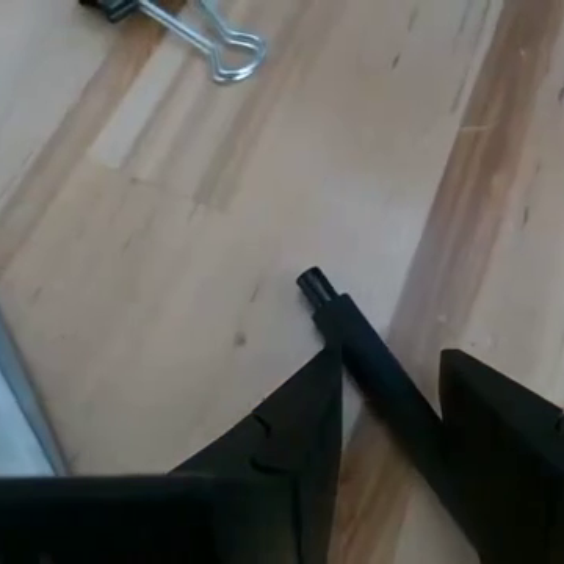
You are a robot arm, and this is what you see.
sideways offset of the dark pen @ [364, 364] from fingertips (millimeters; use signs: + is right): -7
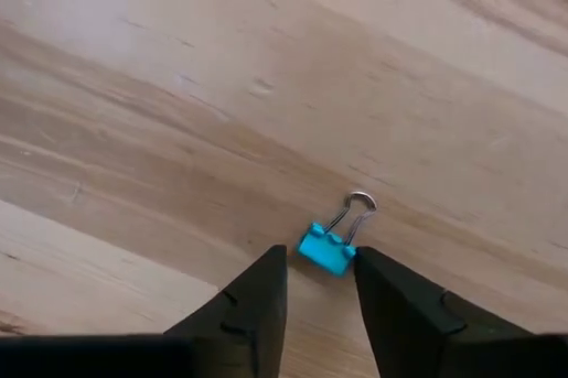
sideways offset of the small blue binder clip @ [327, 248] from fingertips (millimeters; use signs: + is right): -1
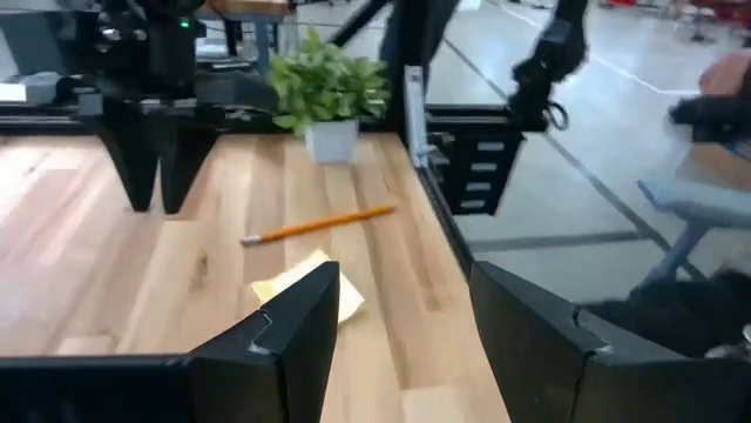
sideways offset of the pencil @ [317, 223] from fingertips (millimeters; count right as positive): -81
